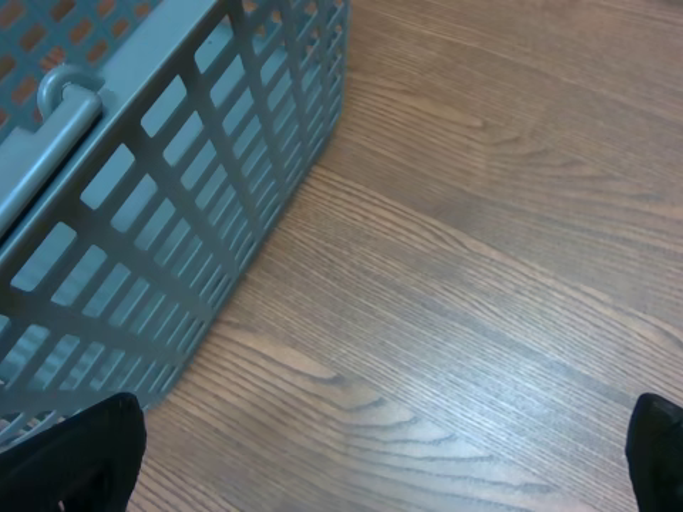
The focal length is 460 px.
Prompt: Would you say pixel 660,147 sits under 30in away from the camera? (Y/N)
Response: Y

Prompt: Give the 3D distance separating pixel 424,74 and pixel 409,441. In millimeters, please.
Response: 357mm

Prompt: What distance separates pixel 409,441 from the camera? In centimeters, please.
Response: 35.3cm

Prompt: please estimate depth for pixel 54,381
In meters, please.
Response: 0.211m

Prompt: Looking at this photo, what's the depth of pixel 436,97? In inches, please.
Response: 18.3in

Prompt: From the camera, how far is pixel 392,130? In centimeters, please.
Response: 45.5cm

